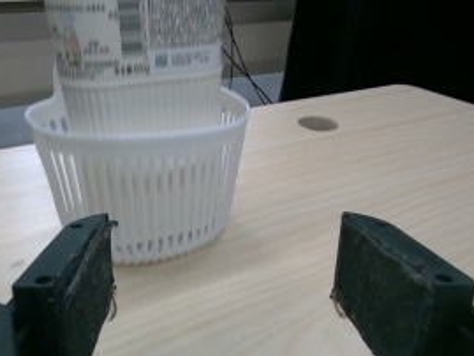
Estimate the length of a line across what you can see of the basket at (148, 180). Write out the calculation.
Physical span ≈ 12.1 cm
Opposite edges: (50, 180), (237, 174)
Apparent span = √((237 − 50)² + (180 − 174)²) = 187 px
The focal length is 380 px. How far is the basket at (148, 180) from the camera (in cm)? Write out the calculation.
Distance from the camera = focal length × physical span / apparent span = 380 × 12.1 / 187 = 24.6 cm
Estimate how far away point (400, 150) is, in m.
0.43
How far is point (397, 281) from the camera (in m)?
0.08
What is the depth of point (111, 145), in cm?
20.7
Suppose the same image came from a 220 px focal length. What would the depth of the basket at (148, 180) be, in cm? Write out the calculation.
Distance from the camera = focal length × physical span / apparent span = 220 × 12.1 / 187 = 14.2 cm
